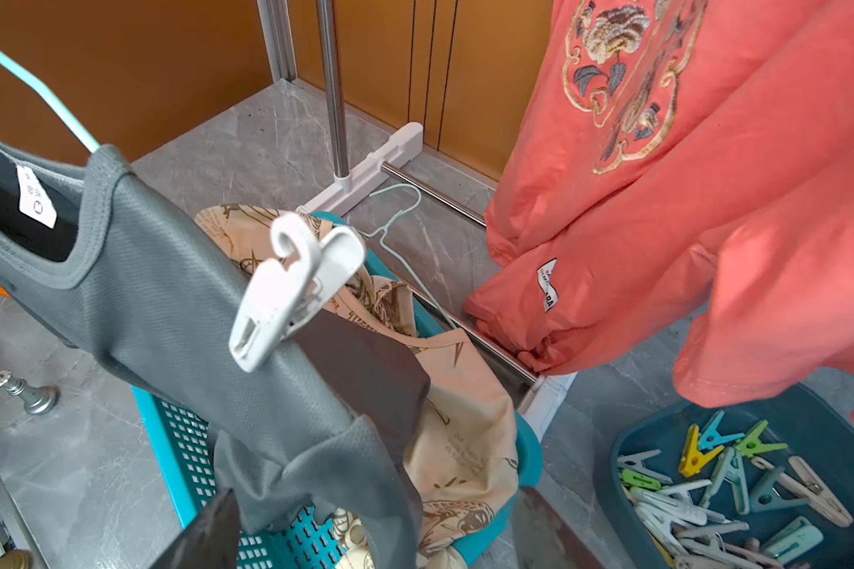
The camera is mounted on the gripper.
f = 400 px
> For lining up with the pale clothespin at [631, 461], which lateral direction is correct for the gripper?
right
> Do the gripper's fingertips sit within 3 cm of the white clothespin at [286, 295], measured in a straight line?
no
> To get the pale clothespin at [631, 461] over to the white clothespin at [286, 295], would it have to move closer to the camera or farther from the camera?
closer
